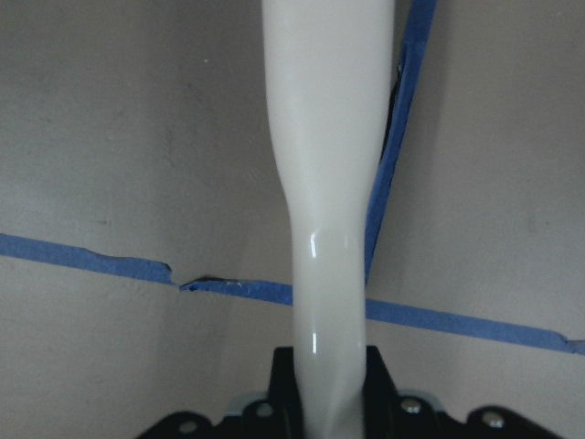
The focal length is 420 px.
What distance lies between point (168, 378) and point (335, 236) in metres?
0.130

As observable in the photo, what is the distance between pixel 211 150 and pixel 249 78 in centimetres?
3.4

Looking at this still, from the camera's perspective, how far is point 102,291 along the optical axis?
19.3 cm

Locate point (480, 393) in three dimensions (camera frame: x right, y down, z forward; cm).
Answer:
(9.2, 8.9, 21.2)

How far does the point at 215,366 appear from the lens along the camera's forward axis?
0.204 metres

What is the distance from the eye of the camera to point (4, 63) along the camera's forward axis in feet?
0.557

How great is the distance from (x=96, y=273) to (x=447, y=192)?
0.162 meters

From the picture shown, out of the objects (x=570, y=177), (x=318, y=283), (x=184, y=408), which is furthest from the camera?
(x=184, y=408)

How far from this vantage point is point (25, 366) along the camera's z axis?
201 mm

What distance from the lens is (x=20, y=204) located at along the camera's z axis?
18.3 centimetres

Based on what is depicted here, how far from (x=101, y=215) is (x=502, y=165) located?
178mm

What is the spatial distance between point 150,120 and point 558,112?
0.573 feet

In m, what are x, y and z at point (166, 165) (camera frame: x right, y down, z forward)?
(-0.056, -0.022, 0.181)

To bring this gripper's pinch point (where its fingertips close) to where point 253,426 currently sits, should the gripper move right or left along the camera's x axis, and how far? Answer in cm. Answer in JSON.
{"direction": "left", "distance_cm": 2.2}

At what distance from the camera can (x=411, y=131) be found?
181mm

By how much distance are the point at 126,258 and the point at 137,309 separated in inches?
0.99

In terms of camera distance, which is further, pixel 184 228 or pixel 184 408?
pixel 184 408

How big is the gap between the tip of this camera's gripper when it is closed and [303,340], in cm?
3.8

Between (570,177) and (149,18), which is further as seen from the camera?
(570,177)

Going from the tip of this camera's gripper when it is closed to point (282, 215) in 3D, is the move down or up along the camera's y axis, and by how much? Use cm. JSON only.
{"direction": "up", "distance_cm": 6.1}

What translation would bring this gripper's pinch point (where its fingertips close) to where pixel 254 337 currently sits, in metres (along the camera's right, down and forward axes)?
(-0.032, -0.002, 0.042)

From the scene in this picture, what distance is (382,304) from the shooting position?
0.199 m

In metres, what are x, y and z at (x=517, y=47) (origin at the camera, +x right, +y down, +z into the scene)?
(0.091, -0.071, 0.175)

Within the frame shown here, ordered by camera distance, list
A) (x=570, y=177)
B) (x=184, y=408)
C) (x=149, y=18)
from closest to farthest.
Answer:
(x=149, y=18) < (x=570, y=177) < (x=184, y=408)

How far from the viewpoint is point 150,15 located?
168mm

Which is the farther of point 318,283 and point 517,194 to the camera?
point 517,194

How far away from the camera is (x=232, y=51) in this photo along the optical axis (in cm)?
17.2
